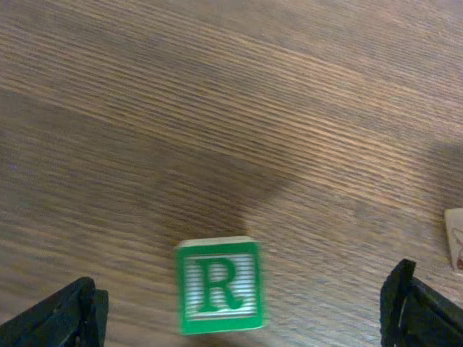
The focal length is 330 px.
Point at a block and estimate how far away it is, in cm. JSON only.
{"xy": [222, 304], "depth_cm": 11.0}
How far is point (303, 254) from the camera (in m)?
0.147
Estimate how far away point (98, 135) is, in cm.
14.9
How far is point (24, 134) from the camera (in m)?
0.147
